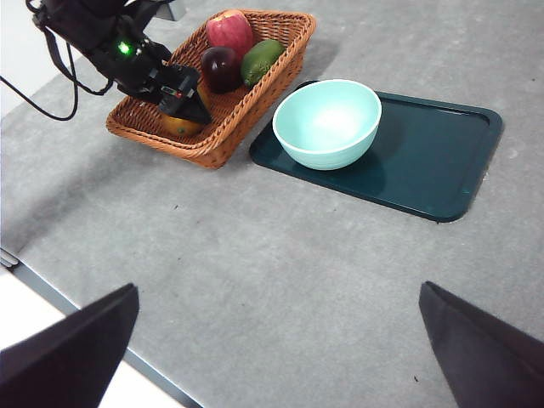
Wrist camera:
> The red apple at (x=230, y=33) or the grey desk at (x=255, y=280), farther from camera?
the red apple
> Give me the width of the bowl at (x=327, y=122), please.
4.6 in
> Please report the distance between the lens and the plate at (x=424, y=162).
16.5 in
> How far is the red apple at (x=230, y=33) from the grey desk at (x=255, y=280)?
14.8 in
